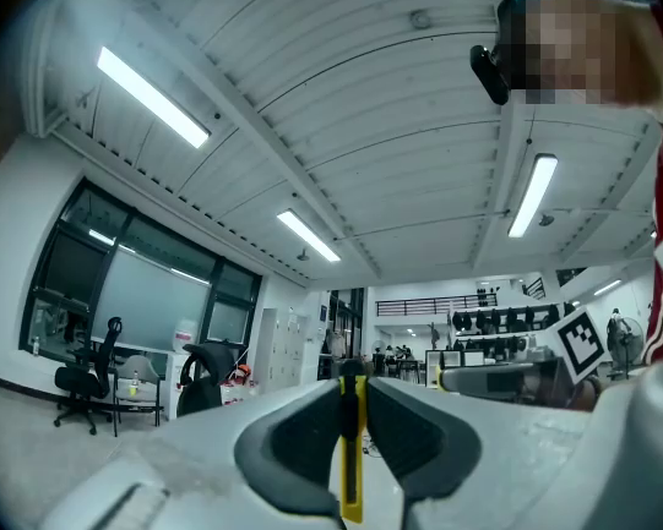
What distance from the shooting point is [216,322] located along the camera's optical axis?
9.359ft

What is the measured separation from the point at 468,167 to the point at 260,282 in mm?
3875

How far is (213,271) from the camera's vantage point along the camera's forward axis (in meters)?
3.049

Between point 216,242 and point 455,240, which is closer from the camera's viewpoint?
point 455,240

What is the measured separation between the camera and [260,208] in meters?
2.436

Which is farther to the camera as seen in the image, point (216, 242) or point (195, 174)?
point (216, 242)

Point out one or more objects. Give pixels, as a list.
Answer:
- thin yellow knife [349, 462]

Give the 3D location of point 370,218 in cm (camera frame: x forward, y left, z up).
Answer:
(239.5, -51.0, 62.2)

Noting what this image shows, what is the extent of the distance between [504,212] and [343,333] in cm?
428.5

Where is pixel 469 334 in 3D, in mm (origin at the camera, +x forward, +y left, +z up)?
(2079, -1939, -948)

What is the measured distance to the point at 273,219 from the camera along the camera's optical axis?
8.642ft

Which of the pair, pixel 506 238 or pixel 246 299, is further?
pixel 246 299

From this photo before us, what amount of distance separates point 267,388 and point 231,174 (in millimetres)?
3124

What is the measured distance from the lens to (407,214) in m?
2.231

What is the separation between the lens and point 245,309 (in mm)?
3407

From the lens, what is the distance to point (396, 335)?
5.141 m

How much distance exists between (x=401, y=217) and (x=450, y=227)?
0.736m

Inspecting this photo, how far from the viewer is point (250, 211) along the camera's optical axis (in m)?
2.488
